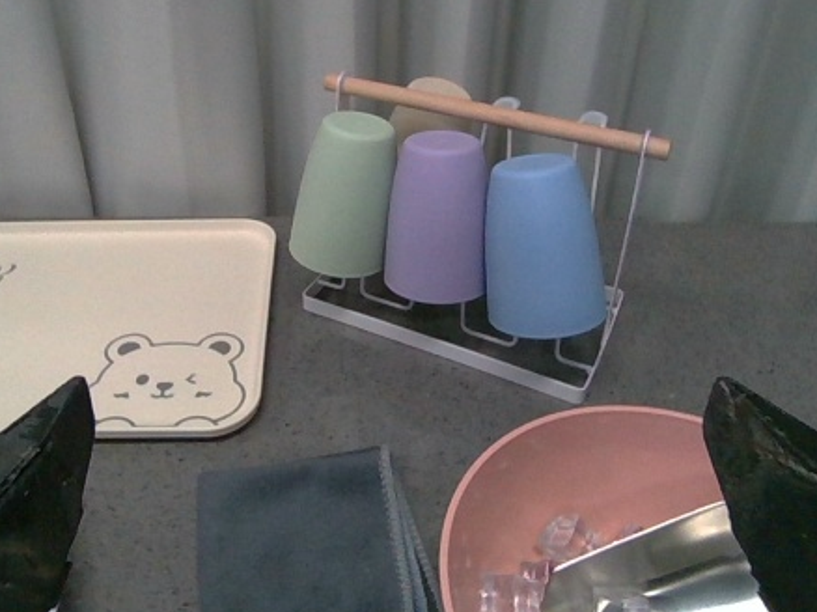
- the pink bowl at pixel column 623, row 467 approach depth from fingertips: 7.7 inches
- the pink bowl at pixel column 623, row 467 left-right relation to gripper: right
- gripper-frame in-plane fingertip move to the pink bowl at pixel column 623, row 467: right 5.8 inches, down 9.1 inches
